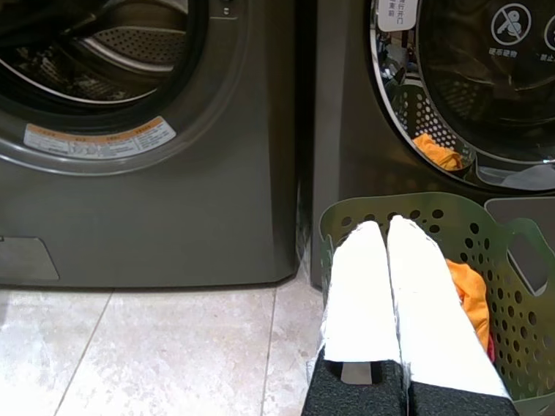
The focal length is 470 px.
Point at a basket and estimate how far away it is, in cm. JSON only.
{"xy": [537, 352], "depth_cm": 63.0}
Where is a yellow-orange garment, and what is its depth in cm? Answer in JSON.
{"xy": [447, 158], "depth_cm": 78.6}
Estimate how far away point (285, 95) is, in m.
0.765
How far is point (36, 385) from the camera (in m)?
0.808
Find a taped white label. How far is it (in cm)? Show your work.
Position in the image: (134, 141)
Edge pixels: (25, 144), (174, 135)
Span in pixels = √((174 - 25)² + (144 - 135)²) = 149 px
True span ≈ 24.7 cm
Depth = focal length · true span / span in pixels = 470 · 24.7 / 149 = 77.9 cm
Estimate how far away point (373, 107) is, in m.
0.740
